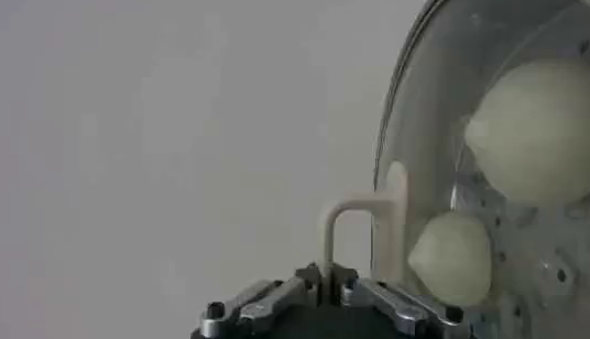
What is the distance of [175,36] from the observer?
1.568 ft

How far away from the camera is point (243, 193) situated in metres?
0.494

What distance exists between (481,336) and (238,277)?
12.77 inches

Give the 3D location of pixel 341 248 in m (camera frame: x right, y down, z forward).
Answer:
(0.066, 0.111, 0.503)

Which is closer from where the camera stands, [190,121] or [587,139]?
[587,139]

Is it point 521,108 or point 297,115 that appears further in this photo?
point 297,115

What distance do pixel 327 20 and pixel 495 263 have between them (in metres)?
0.361

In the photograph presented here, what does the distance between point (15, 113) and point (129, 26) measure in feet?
0.615

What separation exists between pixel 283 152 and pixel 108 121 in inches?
9.21

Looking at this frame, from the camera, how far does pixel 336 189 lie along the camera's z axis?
495 mm

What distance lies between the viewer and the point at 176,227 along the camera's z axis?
497mm

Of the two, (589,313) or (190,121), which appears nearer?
(589,313)

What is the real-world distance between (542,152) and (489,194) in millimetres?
94

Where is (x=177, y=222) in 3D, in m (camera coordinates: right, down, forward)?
(-0.159, 0.073, 0.497)

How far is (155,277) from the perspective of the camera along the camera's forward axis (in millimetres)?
502

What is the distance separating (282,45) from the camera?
0.480 meters

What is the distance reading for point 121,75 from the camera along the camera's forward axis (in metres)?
0.483

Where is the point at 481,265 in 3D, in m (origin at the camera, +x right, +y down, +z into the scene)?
(0.133, 0.069, 0.251)

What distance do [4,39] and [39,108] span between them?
0.094 meters

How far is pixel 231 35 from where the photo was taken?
0.478 m

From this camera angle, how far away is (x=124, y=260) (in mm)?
500
